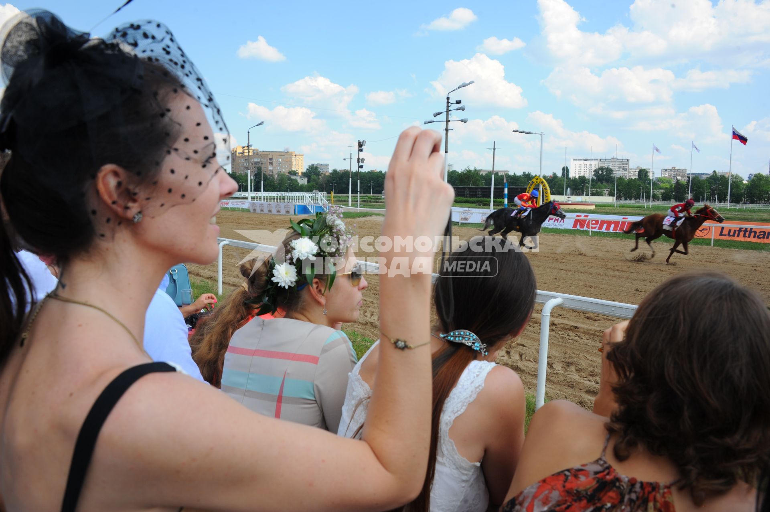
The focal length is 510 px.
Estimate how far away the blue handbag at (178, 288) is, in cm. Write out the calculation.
Endpoints: (173, 266), (182, 306)
Physical size ≈ 32.1 cm
Size in pixels = sqrt((182 - 173)^2 + (306 - 266)^2) = 41 px
Depth = focal length * physical size / size in pixels = 510 * 32.1 / 41 = 399.3 cm
